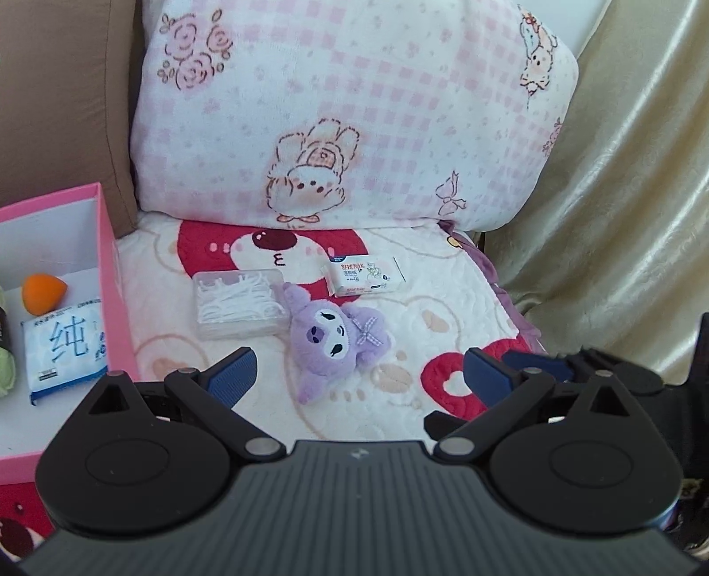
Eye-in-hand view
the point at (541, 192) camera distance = 64.3cm
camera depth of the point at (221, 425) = 6.5cm
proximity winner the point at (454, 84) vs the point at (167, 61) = the point at (167, 61)
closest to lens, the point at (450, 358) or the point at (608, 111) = the point at (450, 358)
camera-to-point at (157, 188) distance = 29.6cm
